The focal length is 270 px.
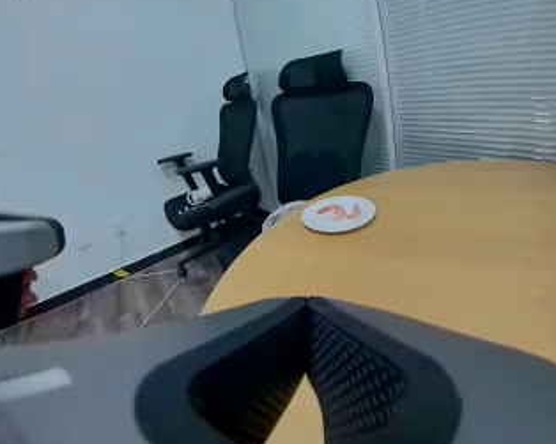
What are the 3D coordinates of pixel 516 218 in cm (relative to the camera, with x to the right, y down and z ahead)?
(42.7, 1.3, 38.0)

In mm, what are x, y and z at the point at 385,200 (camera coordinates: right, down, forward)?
(237, -42, 564)

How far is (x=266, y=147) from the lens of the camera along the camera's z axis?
177.7 cm

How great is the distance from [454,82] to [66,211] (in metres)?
2.152

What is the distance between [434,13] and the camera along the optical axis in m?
0.576

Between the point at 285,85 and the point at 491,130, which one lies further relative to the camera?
the point at 285,85

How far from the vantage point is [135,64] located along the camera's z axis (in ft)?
4.645

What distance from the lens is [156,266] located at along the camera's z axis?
1889mm

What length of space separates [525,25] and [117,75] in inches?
78.22

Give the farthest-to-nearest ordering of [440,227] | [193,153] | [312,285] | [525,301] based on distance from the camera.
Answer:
[193,153] > [440,227] > [312,285] > [525,301]

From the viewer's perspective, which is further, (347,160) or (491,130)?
(347,160)

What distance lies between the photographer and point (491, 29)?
474 mm

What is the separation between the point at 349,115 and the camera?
952mm

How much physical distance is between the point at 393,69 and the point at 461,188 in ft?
1.807

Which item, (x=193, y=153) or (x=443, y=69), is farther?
(x=193, y=153)

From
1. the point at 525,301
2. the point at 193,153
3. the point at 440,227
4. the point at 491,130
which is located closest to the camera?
the point at 525,301

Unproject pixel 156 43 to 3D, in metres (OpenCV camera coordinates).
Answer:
(-0.817, -1.106, 1.413)

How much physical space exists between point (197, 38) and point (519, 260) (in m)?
1.962

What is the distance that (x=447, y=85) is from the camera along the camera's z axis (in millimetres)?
675

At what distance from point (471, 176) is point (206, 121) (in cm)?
163.8

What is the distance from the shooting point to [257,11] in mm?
1229

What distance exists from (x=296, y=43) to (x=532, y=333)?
136.5 centimetres

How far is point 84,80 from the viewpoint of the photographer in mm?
1321
